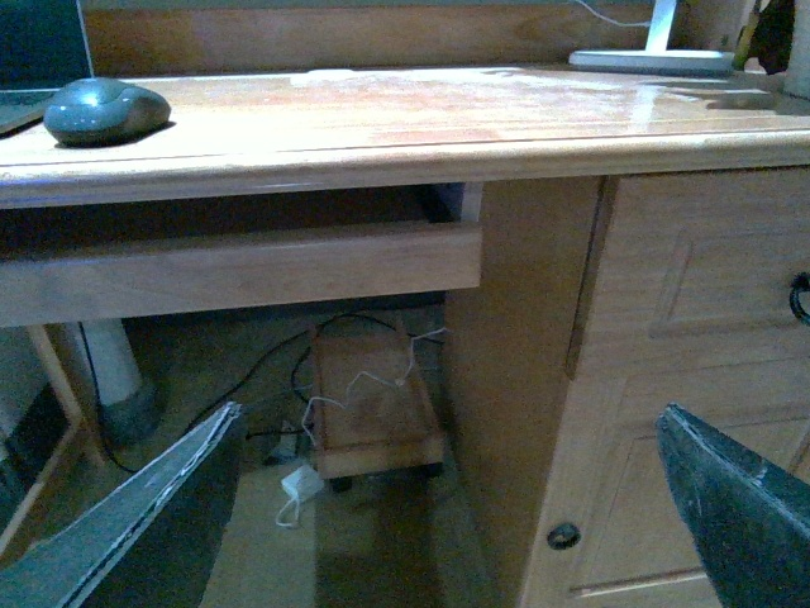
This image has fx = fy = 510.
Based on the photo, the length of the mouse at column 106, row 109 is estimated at 7.9 centimetres.
